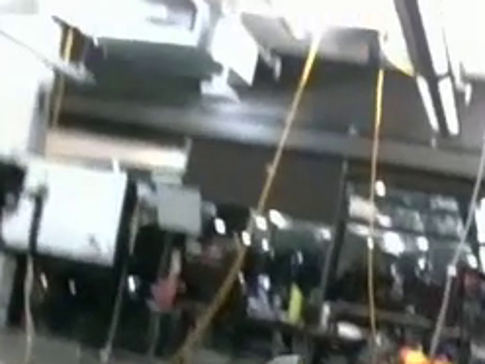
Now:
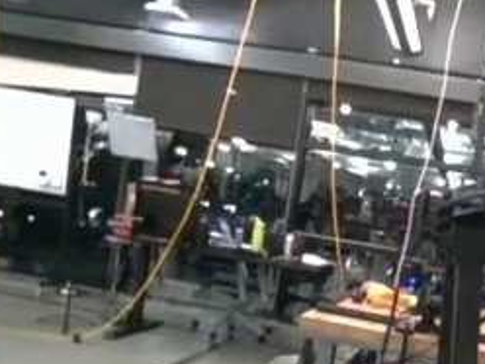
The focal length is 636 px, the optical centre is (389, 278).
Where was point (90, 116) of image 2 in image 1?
[141, 189]
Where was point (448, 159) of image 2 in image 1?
[482, 238]
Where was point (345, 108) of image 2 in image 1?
[381, 188]
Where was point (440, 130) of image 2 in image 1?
[475, 209]
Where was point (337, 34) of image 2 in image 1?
[378, 117]
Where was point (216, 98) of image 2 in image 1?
[260, 174]
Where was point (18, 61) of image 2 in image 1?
[79, 139]
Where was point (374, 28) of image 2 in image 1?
[414, 111]
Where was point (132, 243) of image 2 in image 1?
[171, 311]
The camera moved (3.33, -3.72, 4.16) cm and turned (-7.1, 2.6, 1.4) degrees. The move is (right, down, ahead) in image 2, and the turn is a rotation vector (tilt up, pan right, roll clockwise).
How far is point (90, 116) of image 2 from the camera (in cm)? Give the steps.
Match in image 1: (141, 189)
Lens distortion: small
Without the rotation = (141, 189) rotated by (7.1, -2.6, -1.4) degrees = (97, 111)
Parallax in x = 97 - 90 = 7 px, too small to triangulate
Depth ≈ 413.5 cm
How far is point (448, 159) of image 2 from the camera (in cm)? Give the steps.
Match in image 1: (482, 238)
Lens distortion: small
Without the rotation = (482, 238) rotated by (7.1, -2.6, -1.4) degrees = (452, 156)
Parallax in x = 452 - 448 = 4 px, too small to triangulate
Depth ≈ 441.5 cm
